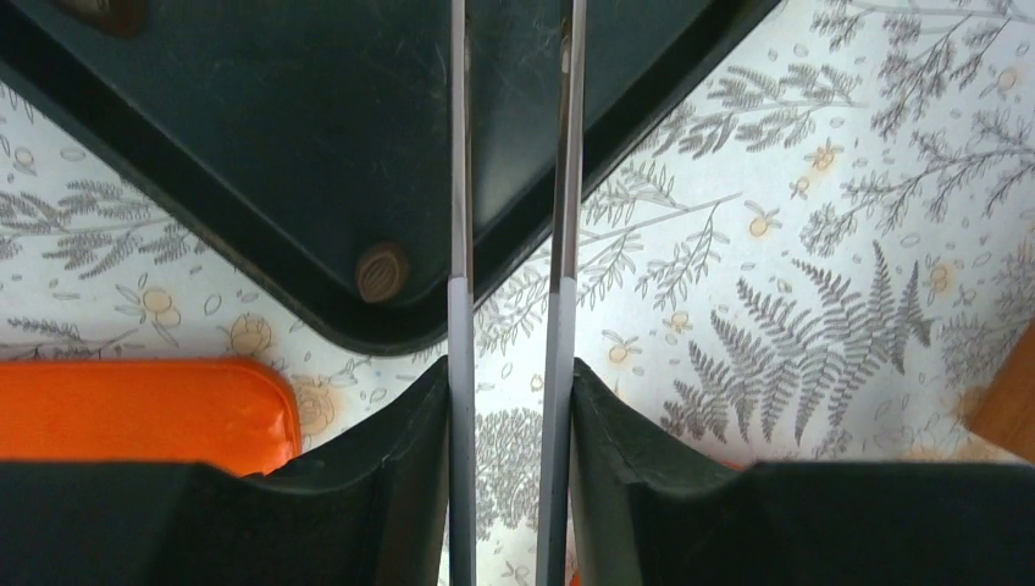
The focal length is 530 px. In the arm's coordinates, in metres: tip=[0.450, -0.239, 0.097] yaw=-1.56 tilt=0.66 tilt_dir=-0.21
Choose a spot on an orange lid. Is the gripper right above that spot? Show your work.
Orange lid: pixel (123, 409)
Spot straight below the gripper: (487, 308)
Offset right in the picture ≈ -0.154 m
Offset up in the picture ≈ -0.043 m
Picture right, in the arm's axes = (cos(yaw), sin(yaw)) = (cos(-1.56), sin(-1.56)) = (0.011, -1.000)
Picture up, in the arm's axes = (-sin(yaw), cos(yaw)) = (1.000, 0.011)
Move = offset right × picture right + offset up × picture up = -0.154 × (0.011, -1.000) + (-0.043) × (1.000, 0.011) = (-0.045, 0.154) m
New position = tip + move = (0.450, -0.239) + (-0.045, 0.154) = (0.405, -0.085) m
Length of the move = √((-0.045)² + 0.154²) = 0.160 m
Lined up (within 0.02 m)? 0.160 ≥ 0.02, so no
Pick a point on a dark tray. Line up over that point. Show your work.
Dark tray: pixel (264, 109)
Spot straight below the gripper: (487, 308)
Offset right in the picture ≈ -0.084 m
Offset up in the picture ≈ 0.078 m
Picture right, in the arm's axes = (cos(yaw), sin(yaw)) = (cos(-1.56), sin(-1.56)) = (0.011, -1.000)
Picture up, in the arm's axes = (-sin(yaw), cos(yaw)) = (1.000, 0.011)
Move = offset right × picture right + offset up × picture up = -0.084 × (0.011, -1.000) + 0.078 × (1.000, 0.011) = (0.077, 0.085) m
New position = tip + move = (0.450, -0.239) + (0.077, 0.085) = (0.527, -0.154) m
Length of the move = √(0.077² + 0.085²) = 0.115 m
Lined up before moving (within 0.02 m)? 0.115 ≥ 0.02, so no
